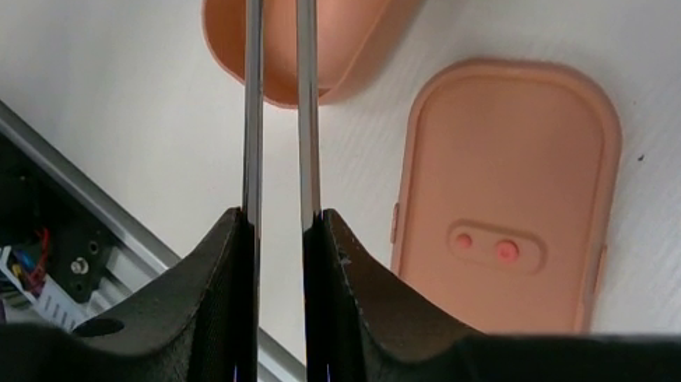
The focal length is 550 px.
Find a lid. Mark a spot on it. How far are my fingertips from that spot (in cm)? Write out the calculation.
Where the fingertips would meet: pixel (282, 217), depth ~ 14.9 cm
Lid: pixel (506, 195), depth ~ 27.3 cm
Ahead = object depth - fingertip depth = 27.3 - 14.9 = 12.4 cm
Right of the fingertips ~ 10.9 cm
Down from the fingertips ~ 0.6 cm
Distance = sqrt(ahead**2 + right**2 + down**2) = sqrt(12.4**2 + 10.9**2 + 0.6**2) = 16.5 cm
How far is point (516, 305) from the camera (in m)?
0.275
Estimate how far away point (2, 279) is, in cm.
50.4
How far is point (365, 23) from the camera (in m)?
0.304
